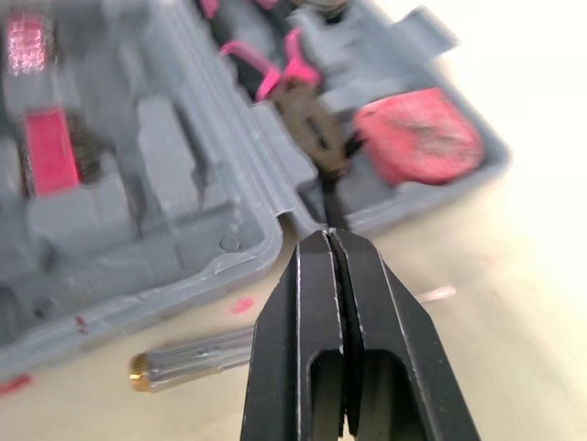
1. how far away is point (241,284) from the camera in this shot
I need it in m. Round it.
0.14 metres.
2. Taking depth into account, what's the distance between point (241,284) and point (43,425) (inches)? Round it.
3 inches.
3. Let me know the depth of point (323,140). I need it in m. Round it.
0.17 metres.
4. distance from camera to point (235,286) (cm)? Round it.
13 centimetres.
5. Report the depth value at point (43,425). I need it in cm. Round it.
12 centimetres.
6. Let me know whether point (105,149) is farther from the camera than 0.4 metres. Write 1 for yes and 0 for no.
0
